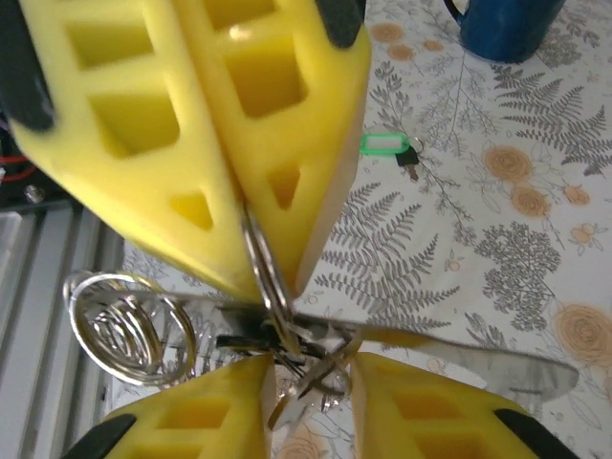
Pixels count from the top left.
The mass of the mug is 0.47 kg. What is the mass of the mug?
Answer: The mass of the mug is 0.47 kg.
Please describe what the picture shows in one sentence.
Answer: The picture shows yellow gripper fingers near a cluster of shiny metal items above a surface patterned with ferns and flowers, with a key on a green tag and part of a mug nearby.
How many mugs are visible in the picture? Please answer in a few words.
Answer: One mug.
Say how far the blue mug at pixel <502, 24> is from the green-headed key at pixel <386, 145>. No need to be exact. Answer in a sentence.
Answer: In the real scene, the blue mug at pixel <502, 24> and the green-headed key at pixel <386, 145> are separated by 17cm, point to point.
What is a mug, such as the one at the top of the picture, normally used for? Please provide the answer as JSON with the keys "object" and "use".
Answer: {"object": "mug", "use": "holding drinks"}
